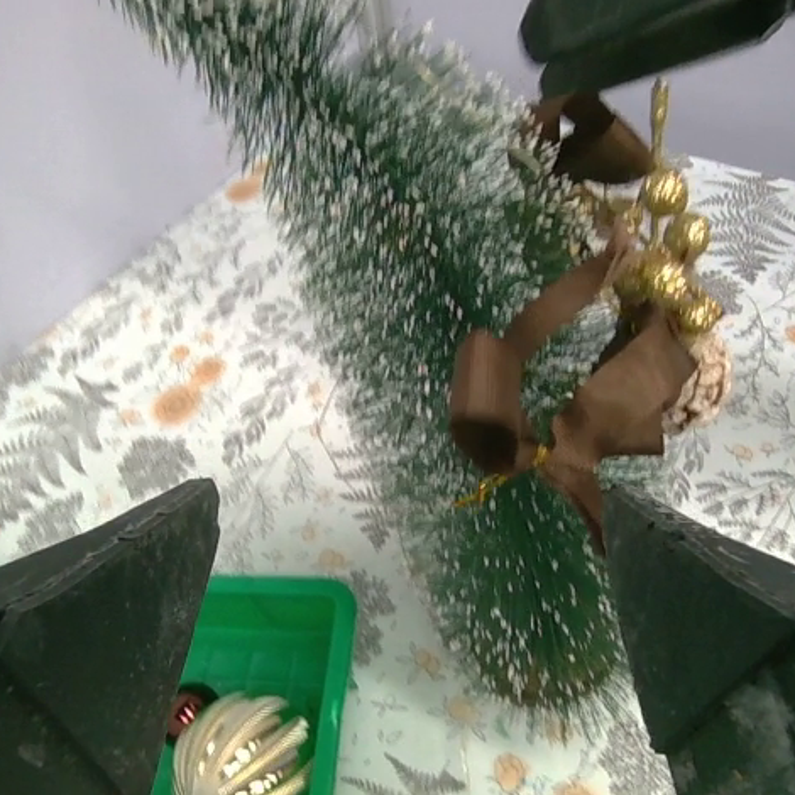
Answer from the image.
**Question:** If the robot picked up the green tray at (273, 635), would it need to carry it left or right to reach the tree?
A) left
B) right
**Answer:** B) right

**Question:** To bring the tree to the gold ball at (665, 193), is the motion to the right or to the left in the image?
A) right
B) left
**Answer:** A) right

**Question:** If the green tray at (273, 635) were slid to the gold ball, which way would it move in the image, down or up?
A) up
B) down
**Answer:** A) up

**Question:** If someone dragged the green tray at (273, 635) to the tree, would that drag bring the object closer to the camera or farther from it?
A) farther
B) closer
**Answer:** B) closer

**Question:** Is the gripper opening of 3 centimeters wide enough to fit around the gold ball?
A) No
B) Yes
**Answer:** B) Yes

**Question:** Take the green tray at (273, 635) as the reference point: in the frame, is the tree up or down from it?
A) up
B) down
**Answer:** A) up

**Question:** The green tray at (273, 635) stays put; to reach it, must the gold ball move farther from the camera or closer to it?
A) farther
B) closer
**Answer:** A) farther

